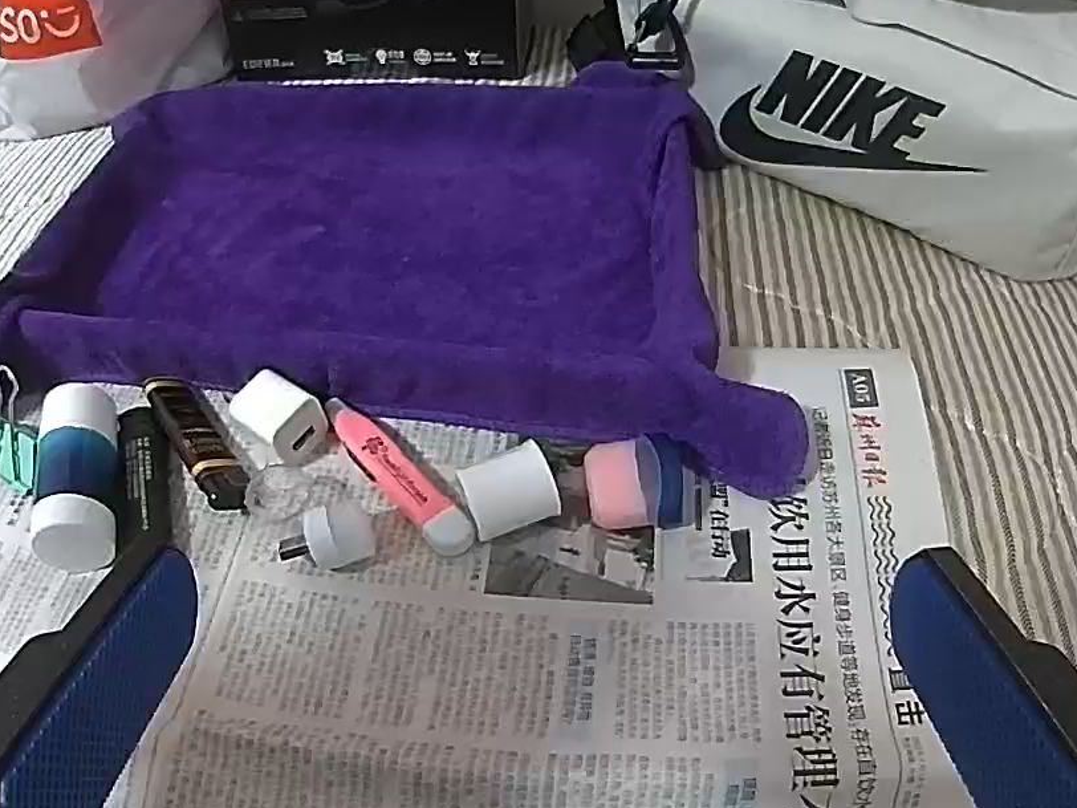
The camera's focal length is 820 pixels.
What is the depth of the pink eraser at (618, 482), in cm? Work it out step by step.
Physical size ≈ 3.3 cm
Edges: (612, 441), (626, 529)
Apparent size = √((626 - 612)² + (529 - 441)²) = 89 px
Depth = focal length · physical size / apparent size = 820 · 3.3 / 89 = 30.4 cm
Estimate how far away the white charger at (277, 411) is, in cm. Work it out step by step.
Physical size ≈ 4.2 cm
Edges: (246, 384), (322, 452)
Apparent size = √((322 - 246)² + (452 - 384)²) = 102 px
Depth = focal length · physical size / apparent size = 820 · 4.2 / 102 = 33.8 cm
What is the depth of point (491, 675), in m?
0.255
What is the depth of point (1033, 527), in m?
0.283
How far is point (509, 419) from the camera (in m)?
0.321
